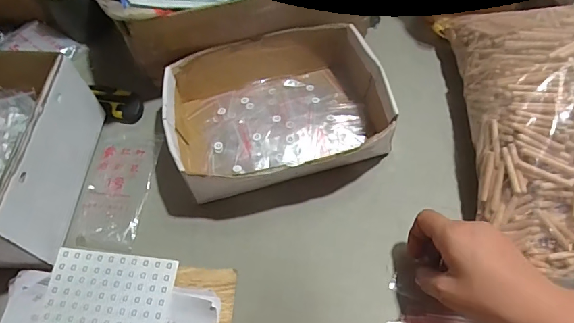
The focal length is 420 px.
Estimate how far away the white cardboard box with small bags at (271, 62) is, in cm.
49.3
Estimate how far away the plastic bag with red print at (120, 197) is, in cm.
48.5
